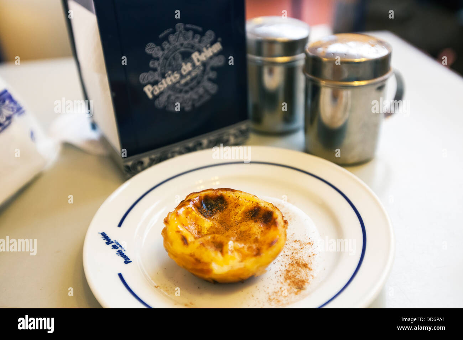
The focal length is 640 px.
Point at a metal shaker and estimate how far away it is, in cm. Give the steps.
Position in the image: (346, 96)
Edges: (338, 163), (353, 34)
Apparent size = √((353 − 338)² + (163 − 34)²) = 130 px
True size ≈ 9.5 cm
Distance = focal length × true size ÷ apparent size = 640 × 9.5 ÷ 130 = 46.8 cm
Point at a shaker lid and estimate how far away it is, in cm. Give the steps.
Position in the image: (347, 57)
Edges: (306, 59), (390, 56)
Apparent size = √((390 − 306)² + (59 − 56)²) = 84 px
True size ≈ 6.0 cm
Distance = focal length × true size ÷ apparent size = 640 × 6.0 ÷ 84 = 45.7 cm
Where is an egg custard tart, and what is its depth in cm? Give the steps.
Position in the image: (224, 235)
Edges: (161, 233), (285, 235)
Apparent size = √((285 − 161)² + (235 − 233)²) = 124 px
True size ≈ 7.6 cm
Distance = focal length × true size ÷ apparent size = 640 × 7.6 ÷ 124 = 39.2 cm
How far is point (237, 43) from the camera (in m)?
0.486
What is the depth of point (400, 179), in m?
0.481
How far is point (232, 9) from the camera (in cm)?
47.0
